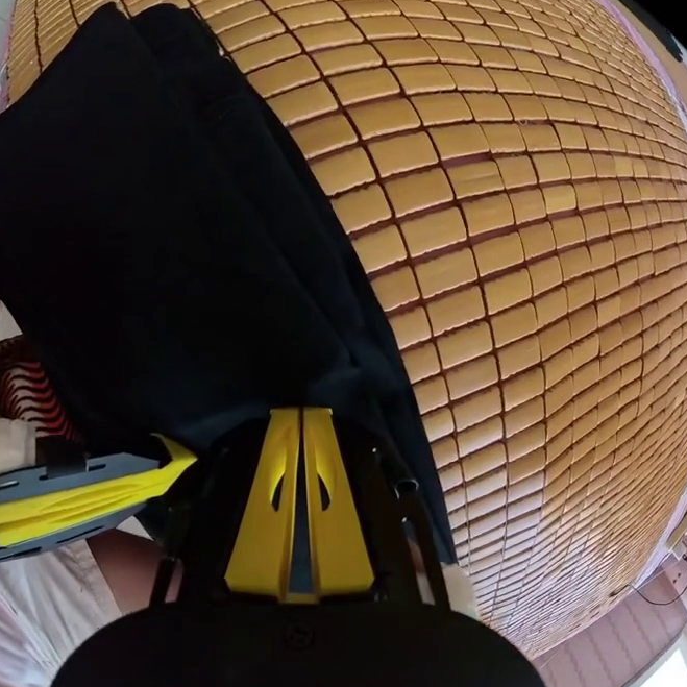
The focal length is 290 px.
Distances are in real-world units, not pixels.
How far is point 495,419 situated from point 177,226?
0.27 meters

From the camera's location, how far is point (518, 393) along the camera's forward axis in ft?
0.73

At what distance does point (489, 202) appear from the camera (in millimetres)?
189

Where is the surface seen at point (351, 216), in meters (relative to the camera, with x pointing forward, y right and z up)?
(0.178, 0.007, 0.080)

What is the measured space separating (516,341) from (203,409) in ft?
0.78

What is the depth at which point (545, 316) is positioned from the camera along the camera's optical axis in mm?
213

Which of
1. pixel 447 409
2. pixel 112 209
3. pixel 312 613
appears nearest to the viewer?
pixel 312 613

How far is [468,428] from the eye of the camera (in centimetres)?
22.2

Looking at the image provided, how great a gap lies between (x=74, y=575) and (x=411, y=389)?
439mm

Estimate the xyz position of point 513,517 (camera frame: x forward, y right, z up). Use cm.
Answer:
(25.1, 19.2, -17.4)

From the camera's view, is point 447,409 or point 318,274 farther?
point 447,409

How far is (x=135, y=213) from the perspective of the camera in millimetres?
147

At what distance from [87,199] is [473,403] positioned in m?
0.32

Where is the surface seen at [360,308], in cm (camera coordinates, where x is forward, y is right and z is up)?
(18.3, 1.0, 2.2)

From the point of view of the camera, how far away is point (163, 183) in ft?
0.48

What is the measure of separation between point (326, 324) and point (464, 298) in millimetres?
100

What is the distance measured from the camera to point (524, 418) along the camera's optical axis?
8.96 inches

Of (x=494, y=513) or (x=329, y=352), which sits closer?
(x=329, y=352)

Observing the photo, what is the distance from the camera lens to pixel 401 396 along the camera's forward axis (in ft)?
0.64

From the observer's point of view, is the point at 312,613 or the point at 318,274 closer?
the point at 312,613

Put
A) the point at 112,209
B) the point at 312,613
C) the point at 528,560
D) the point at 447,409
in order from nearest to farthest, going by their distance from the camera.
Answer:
the point at 312,613 → the point at 112,209 → the point at 447,409 → the point at 528,560

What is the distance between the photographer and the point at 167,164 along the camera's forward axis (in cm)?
14.4

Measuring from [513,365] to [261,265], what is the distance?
0.20m
